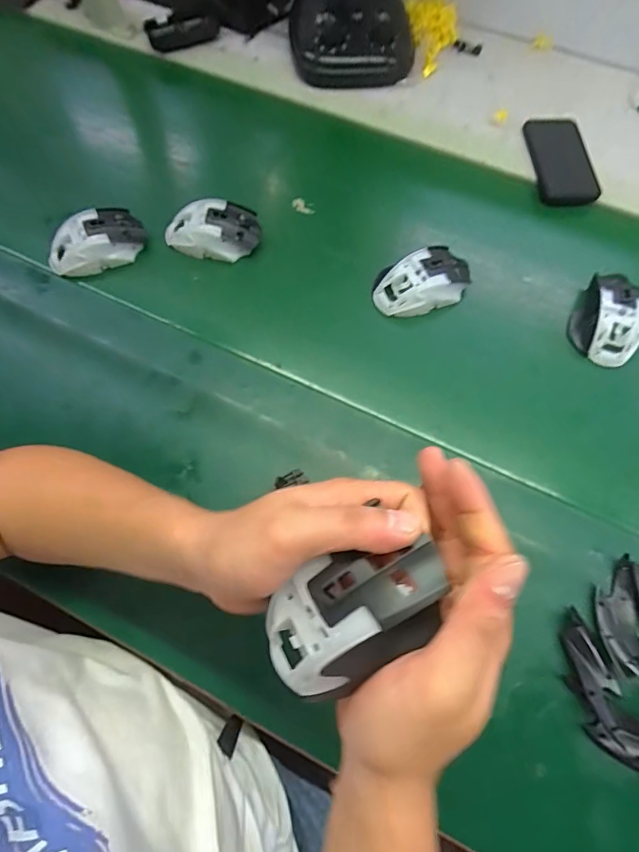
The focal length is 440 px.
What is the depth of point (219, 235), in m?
0.530
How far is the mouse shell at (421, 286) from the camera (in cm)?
52.0
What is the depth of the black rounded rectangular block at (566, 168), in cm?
59.0
